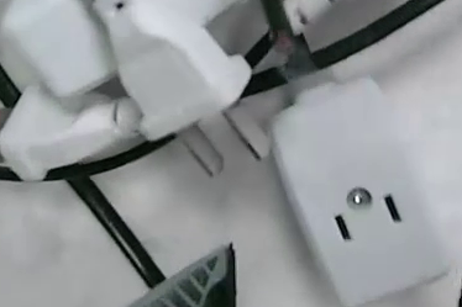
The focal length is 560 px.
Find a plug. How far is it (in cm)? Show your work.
Pixel: (346, 175)
Edges: (316, 87), (389, 293)
Span in pixels = √((389 − 316)² + (293 − 87)²) = 219 px
Real span ≈ 5.4 cm
Depth = focal length × real span ÷ span in pixels = 560 × 5.4 ÷ 219 = 13.8 cm
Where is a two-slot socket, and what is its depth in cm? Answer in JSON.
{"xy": [360, 200], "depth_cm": 13.2}
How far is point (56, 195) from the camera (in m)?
0.15
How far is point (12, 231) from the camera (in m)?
0.16
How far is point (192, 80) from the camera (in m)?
0.11
